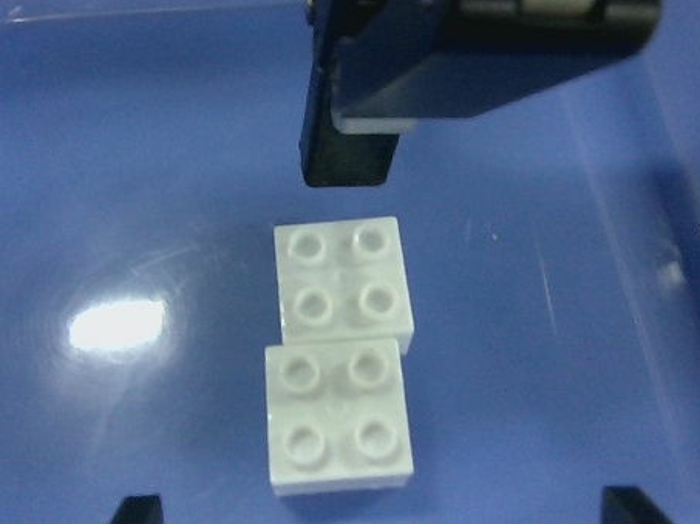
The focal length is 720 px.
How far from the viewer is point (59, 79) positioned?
226 millimetres

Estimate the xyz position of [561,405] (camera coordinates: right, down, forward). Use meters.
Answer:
(0.054, 0.037, 0.187)

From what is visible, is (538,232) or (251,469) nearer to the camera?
(251,469)

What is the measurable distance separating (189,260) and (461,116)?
0.104 m

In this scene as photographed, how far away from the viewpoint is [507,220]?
0.685ft

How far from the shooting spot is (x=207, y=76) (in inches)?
8.95

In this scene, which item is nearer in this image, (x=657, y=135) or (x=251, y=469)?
(x=251, y=469)

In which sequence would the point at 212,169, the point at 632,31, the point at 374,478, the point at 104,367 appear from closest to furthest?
the point at 632,31
the point at 374,478
the point at 104,367
the point at 212,169

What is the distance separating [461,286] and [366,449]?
0.059 metres

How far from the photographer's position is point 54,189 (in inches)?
8.24

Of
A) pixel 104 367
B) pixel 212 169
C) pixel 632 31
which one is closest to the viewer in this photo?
pixel 632 31

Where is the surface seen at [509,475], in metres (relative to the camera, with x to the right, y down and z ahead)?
(0.039, 0.053, 0.180)

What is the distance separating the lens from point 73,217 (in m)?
0.206

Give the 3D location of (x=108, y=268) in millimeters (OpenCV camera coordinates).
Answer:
(-68, 2, 200)

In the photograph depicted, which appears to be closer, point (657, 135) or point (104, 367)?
point (104, 367)

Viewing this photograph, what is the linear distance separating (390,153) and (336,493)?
0.275 feet

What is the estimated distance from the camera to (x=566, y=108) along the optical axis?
0.740 feet

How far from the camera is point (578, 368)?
0.191m

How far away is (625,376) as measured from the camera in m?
0.191

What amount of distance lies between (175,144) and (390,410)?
10.7 cm

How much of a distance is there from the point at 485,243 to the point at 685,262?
0.183 feet

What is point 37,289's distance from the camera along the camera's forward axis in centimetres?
19.6

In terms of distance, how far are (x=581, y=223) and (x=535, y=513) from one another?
0.082m
